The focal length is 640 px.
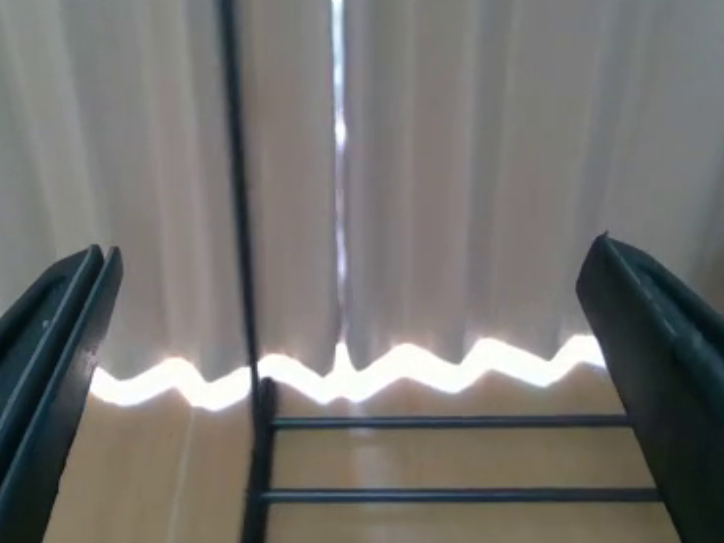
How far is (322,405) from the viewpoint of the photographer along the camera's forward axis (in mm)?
1183

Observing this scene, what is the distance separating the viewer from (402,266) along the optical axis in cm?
114.1

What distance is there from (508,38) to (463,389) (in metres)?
0.629

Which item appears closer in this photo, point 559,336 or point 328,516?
point 328,516

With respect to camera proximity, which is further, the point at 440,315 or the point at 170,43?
the point at 440,315

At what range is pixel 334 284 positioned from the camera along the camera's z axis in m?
1.179

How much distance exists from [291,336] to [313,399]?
0.125 m

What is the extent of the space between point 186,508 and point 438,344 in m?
0.539

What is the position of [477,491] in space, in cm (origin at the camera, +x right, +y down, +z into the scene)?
(17.5, 34.3, 100.7)

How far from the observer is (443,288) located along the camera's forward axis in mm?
1173

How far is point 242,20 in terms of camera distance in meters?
0.951

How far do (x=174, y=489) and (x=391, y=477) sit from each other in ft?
1.158

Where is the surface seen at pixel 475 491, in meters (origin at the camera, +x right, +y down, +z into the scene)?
(0.172, 0.343, 1.006)

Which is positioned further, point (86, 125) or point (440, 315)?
point (440, 315)

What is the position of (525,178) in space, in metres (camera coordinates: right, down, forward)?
(0.263, -0.152, 1.086)

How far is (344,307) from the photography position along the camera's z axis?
1192 mm

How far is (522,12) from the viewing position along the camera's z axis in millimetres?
977

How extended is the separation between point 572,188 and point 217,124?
1.941ft

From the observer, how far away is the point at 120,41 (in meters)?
0.957

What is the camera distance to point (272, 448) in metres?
1.076

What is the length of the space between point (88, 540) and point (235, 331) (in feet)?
1.442
